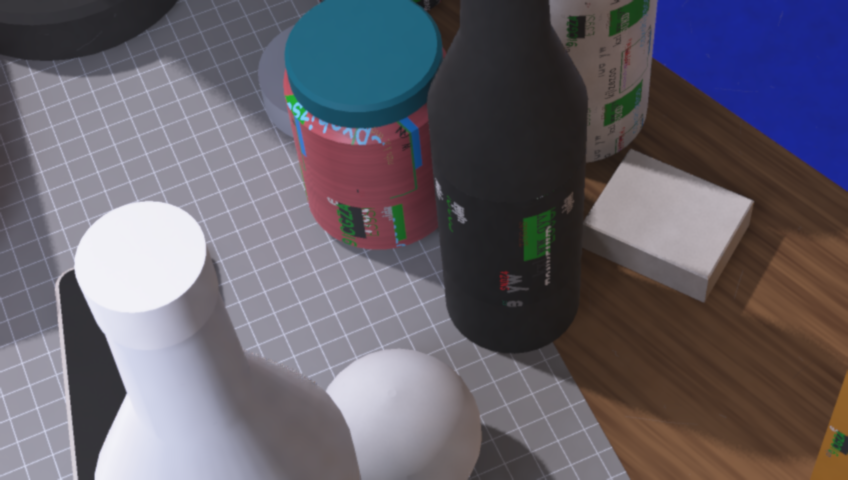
Range to the box near (667, 224), in centimetres?
Answer: 68.6cm
Determine the distance from the box near (667, 224) to the ball near (408, 417). Measure in centimetres.
Answer: 16.5cm
What's the range from the camera to the ball near (408, 417), in centimetres?
Answer: 59.1cm
Estimate the distance between the camera and the jar near (365, 118). Measure in centimetres.
Answer: 62.9cm
Which sits in front relative to the camera, the spot at pixel (575, 209) or the spot at pixel (787, 19)?
Answer: The spot at pixel (575, 209)
